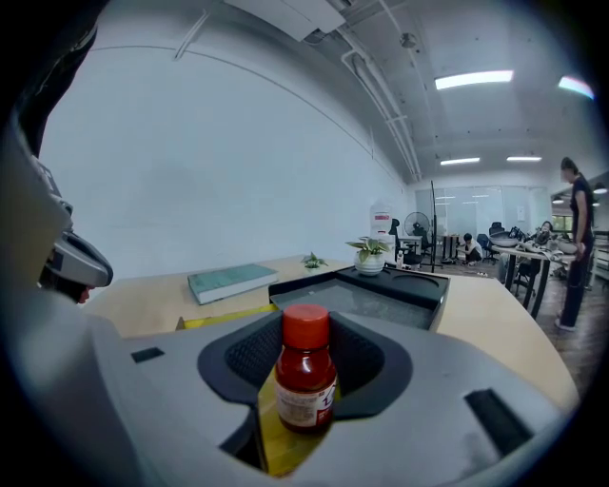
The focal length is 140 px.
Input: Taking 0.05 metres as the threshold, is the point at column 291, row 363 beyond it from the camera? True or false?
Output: true
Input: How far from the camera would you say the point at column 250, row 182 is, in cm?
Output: about 78.6 centimetres
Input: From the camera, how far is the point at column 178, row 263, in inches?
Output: about 21.2 inches
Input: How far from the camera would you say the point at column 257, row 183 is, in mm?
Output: about 814 millimetres
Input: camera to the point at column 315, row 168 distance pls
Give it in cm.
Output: about 116.7 centimetres
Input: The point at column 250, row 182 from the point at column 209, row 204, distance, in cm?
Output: about 27.1 centimetres
